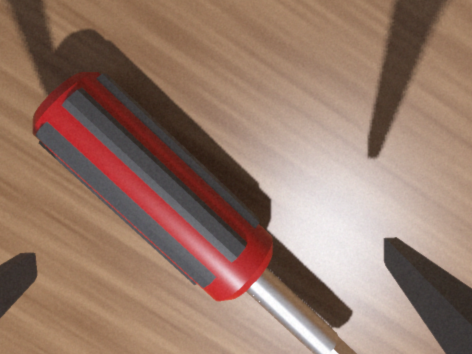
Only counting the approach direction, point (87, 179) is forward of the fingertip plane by 1.3 centimetres.
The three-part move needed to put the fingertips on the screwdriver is 1.1 centimetres left, 1.1 centimetres up and 1.1 centimetres forward.
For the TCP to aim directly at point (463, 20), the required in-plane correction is 7.2 centimetres right and 6.2 centimetres up.
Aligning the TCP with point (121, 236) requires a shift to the left.
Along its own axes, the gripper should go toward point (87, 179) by 3.5 centimetres left and 1.8 centimetres up.
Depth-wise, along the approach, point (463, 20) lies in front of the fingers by 2.1 centimetres.
